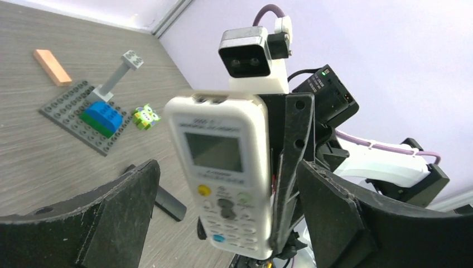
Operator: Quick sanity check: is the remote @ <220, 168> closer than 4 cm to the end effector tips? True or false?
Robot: True.
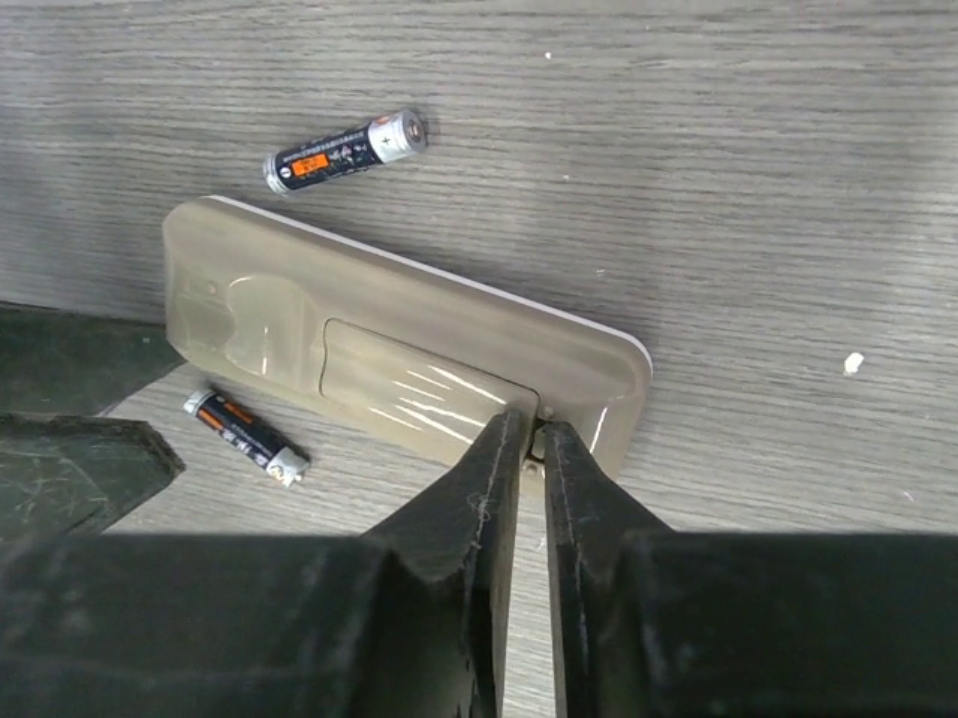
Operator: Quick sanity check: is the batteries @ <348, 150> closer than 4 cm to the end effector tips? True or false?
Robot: False.
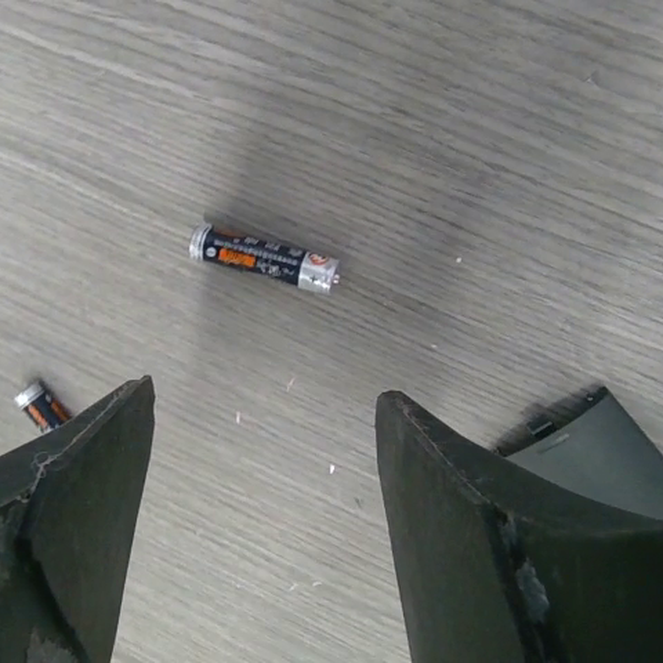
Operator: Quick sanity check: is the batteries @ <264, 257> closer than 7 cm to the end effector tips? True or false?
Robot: True.
